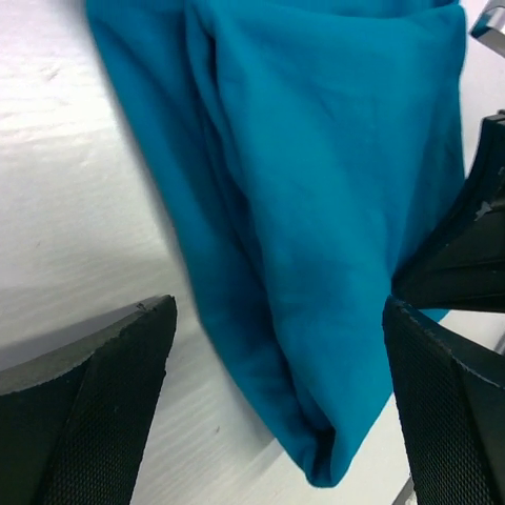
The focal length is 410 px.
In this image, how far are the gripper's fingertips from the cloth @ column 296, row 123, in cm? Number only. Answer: 7.3
